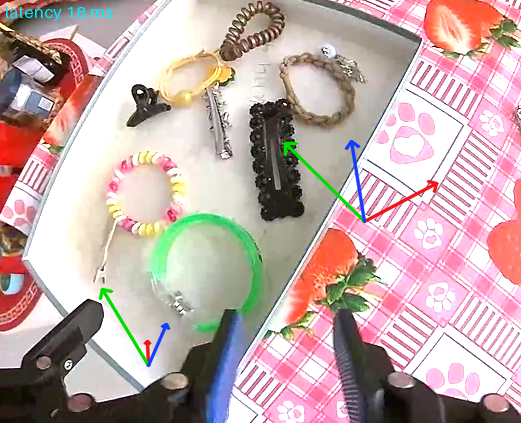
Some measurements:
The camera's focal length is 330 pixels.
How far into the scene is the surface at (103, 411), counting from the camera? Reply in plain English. Its depth is about 6.8 cm.
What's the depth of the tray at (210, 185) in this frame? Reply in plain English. About 22.3 cm from the camera.
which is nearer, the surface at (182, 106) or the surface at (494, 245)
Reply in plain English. That's the surface at (494, 245).
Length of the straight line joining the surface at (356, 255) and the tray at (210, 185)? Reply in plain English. approx 10.8 cm
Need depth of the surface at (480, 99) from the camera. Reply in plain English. It's roughly 18.4 cm from the lens.
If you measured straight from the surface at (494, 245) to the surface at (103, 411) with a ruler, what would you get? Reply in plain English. Roughly 22.0 cm.
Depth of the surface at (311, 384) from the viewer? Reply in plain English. About 19.1 cm.
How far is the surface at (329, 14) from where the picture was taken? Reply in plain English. About 19.9 cm from the camera.
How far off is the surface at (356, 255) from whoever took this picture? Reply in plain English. About 19.4 cm.
